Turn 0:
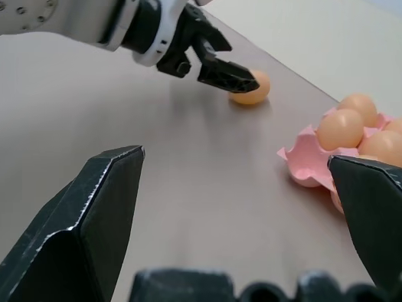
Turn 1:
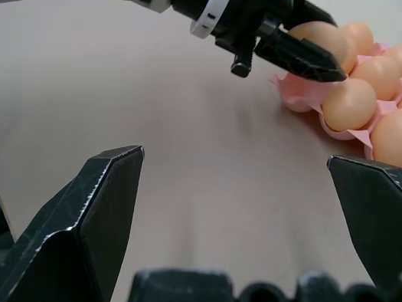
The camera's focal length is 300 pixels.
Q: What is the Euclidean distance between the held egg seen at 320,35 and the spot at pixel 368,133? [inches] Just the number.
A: 3.5
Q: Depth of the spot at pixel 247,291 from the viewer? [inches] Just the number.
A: 2.2
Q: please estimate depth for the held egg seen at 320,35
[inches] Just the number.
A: 8.8
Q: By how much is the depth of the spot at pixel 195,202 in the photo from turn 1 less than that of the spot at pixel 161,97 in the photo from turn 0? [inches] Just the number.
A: 4.9
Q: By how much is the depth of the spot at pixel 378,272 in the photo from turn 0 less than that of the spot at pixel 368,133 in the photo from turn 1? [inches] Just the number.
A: 6.5
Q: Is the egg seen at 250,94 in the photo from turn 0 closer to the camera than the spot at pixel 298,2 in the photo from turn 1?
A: No
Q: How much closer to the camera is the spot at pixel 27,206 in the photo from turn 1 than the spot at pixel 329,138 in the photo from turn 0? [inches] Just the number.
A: 2.2
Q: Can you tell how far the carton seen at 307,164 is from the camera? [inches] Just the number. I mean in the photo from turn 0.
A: 10.8
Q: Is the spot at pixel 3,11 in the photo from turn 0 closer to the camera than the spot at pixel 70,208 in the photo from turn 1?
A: No
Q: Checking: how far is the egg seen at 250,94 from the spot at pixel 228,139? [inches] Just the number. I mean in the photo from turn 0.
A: 2.3
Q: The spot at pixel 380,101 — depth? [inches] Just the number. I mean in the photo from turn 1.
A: 9.8
